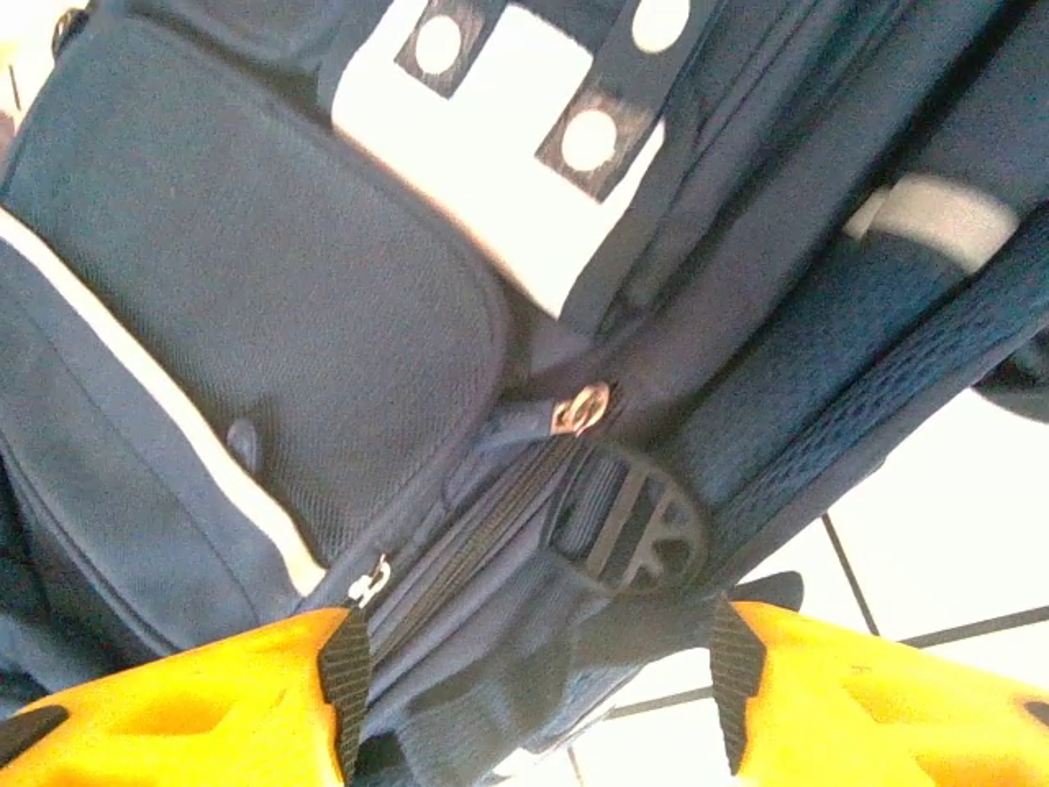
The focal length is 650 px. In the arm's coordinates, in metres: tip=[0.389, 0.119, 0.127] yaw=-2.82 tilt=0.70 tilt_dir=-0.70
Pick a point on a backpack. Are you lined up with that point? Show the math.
Backpack: pixel (246, 295)
Spot straight below the gripper: (631, 585)
Offset right in the picture ≈ -0.123 m
Offset up in the picture ≈ 0.083 m
Picture right, in the arm's axes = (cos(yaw), sin(yaw)) = (cos(-2.82), sin(-2.82)) = (-0.949, -0.316)
Picture up, in the arm's axes = (-sin(yaw), cos(yaw)) = (0.316, -0.949)
Move = offset right × picture right + offset up × picture up = -0.123 × (-0.949, -0.316) + 0.083 × (0.316, -0.949) = (0.143, -0.040) m
Target = tip + move = (0.389, 0.119) + (0.143, -0.040) = (0.532, 0.079) m
Distance to move = √(0.143² + (-0.040)²) = 0.148 m
Lined up (within 0.02 m)? 0.148 ≥ 0.02, so no
